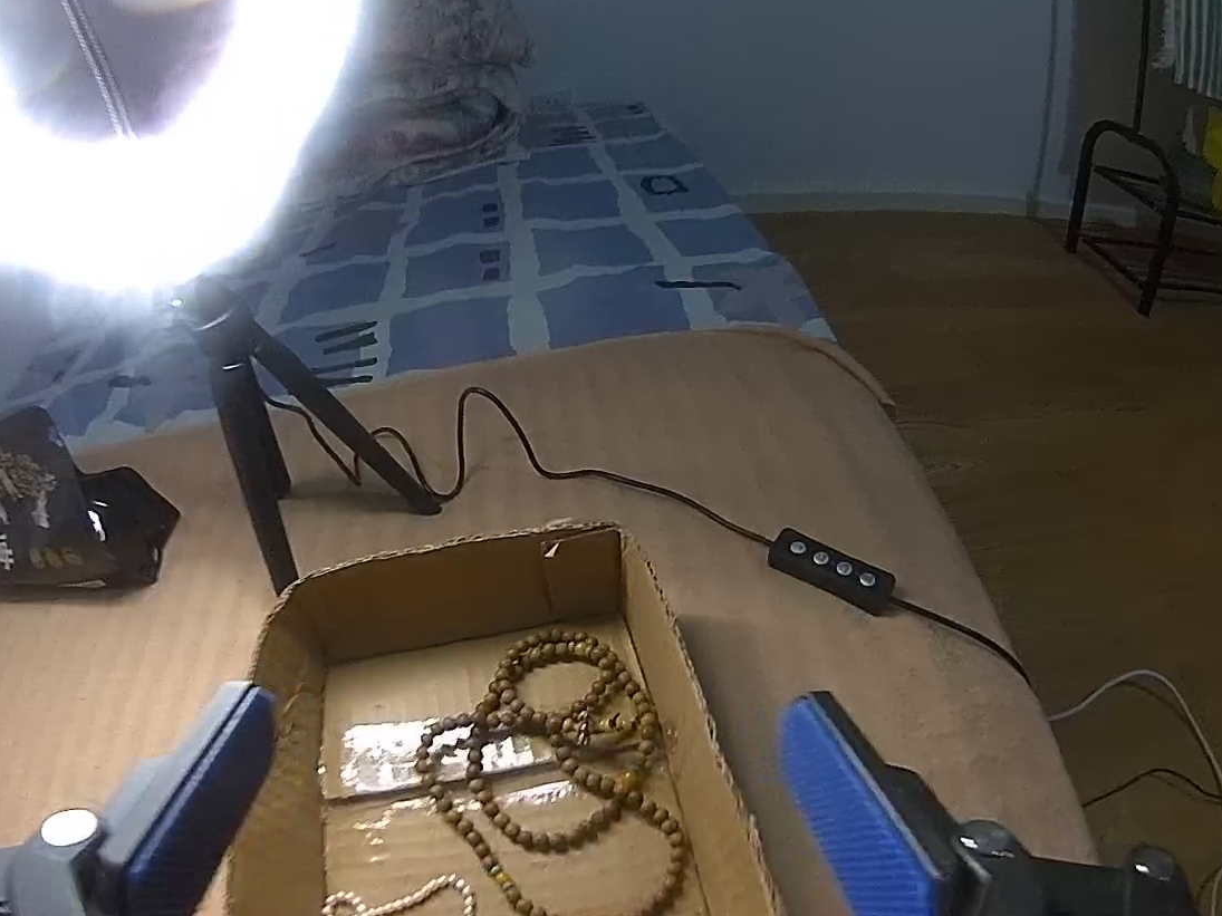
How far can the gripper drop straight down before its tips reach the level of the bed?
approx. 17.1 centimetres
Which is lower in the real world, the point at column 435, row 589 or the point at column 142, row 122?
the point at column 435, row 589
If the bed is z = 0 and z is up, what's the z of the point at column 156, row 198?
approx. 23.8 centimetres
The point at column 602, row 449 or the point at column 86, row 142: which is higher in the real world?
the point at column 86, row 142
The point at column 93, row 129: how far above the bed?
approx. 27.9 centimetres
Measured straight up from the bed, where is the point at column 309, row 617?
approx. 4.6 centimetres
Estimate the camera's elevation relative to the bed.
approx. 28.4 centimetres
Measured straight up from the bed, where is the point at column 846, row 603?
approx. 0.0 centimetres
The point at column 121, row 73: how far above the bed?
approx. 29.8 centimetres
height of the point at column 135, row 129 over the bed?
approx. 27.1 centimetres
